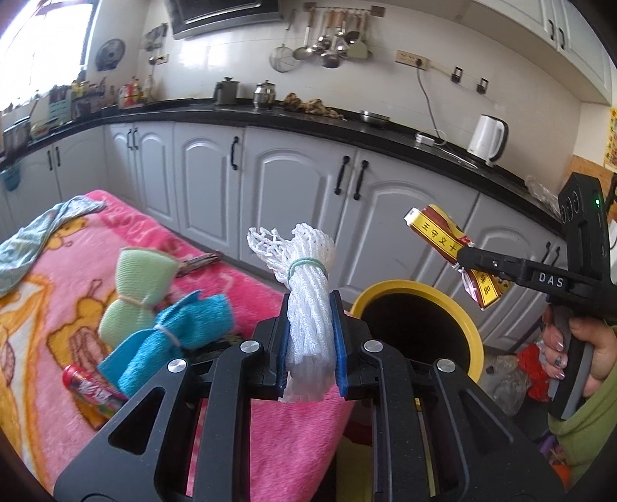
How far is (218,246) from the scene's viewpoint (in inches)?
42.26

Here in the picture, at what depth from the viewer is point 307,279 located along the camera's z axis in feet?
0.39

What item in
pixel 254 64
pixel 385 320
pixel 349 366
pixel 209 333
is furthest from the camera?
pixel 254 64

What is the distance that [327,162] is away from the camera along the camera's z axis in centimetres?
69.8

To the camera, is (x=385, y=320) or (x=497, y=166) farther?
(x=497, y=166)

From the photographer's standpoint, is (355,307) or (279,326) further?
(355,307)

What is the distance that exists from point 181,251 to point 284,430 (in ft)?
1.01

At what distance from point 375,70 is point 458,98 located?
43.6cm

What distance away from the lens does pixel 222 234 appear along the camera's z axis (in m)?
1.02

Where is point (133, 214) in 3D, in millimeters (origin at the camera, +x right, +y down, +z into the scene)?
(-367, -66, 397)

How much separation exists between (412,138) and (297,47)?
2.612ft

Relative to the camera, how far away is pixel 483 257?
0.527 feet

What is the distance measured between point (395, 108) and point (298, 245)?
1152 mm

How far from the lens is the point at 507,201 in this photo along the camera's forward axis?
0.51m

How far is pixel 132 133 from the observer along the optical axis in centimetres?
92.5

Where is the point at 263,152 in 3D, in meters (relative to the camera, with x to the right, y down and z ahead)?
(-0.154, -0.316, 0.754)

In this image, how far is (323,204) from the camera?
0.77 metres
